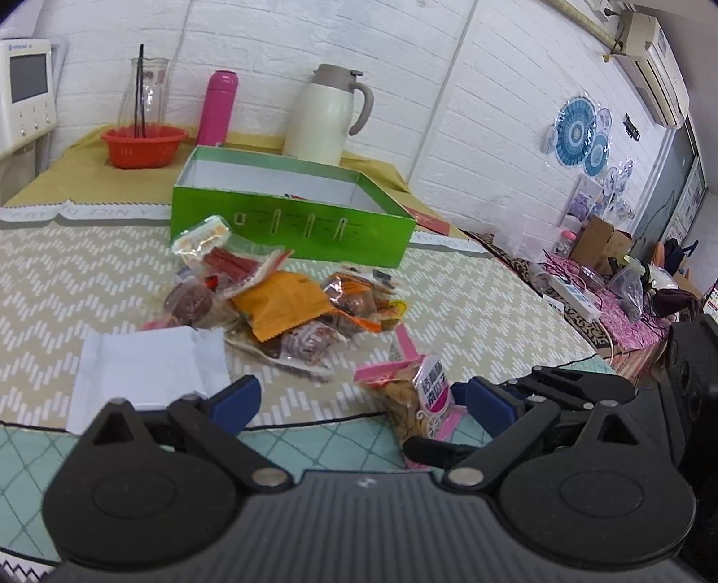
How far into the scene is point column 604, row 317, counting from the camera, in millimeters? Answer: I'd estimate 861 mm.
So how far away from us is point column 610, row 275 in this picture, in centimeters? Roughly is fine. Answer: Looks like 124 cm.
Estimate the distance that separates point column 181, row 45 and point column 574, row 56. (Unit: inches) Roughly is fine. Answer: roughly 49 in
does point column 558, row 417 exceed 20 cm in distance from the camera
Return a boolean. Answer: False
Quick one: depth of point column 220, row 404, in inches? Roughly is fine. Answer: 4 in from the camera.
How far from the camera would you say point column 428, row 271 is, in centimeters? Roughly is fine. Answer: Approximately 45 cm.
